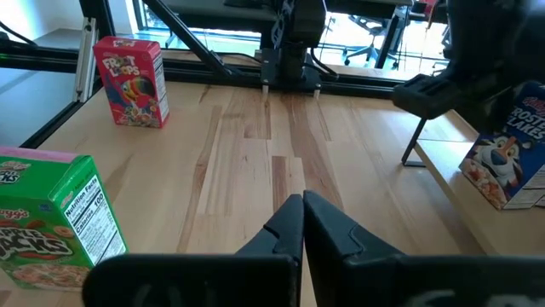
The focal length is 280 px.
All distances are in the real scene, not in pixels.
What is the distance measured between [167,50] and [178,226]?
50.1 centimetres

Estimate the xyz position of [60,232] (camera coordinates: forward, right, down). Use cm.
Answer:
(17.8, -14.2, 5.1)

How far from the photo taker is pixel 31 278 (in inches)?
8.60

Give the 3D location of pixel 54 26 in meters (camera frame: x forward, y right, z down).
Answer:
(2.907, -2.368, -1.358)

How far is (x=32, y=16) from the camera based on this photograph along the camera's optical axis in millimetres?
2704

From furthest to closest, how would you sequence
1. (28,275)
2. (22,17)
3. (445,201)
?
(22,17) → (445,201) → (28,275)

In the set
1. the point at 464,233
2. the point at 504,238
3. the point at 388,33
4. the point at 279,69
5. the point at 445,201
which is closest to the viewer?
the point at 504,238

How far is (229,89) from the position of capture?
1.850ft

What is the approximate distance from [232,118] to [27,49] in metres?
0.453

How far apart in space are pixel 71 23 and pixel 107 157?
364.1 cm

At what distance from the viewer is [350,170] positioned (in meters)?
0.401

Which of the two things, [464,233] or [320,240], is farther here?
[464,233]

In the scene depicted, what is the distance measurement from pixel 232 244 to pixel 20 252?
166 mm

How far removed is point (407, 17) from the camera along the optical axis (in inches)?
85.13

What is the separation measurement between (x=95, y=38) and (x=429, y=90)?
1.758 ft

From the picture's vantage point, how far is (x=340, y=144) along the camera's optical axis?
1.476 ft

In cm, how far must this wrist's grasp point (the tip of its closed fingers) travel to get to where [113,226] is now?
19.6

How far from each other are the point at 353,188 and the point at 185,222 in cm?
21.7

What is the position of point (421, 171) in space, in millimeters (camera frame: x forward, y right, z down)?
(415, 218, 27)

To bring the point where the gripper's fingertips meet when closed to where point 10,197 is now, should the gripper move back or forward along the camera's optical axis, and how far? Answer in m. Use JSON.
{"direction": "forward", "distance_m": 0.050}

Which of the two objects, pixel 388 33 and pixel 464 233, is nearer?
pixel 464 233

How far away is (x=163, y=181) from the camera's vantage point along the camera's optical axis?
13.56 inches

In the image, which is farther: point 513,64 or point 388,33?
point 388,33

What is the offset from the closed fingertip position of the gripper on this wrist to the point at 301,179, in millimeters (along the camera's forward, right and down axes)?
(266, 22, 16)

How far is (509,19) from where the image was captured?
0.711 feet

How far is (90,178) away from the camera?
0.194 meters

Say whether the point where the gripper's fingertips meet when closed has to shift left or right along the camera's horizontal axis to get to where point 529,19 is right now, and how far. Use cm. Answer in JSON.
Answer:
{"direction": "right", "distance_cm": 18.1}
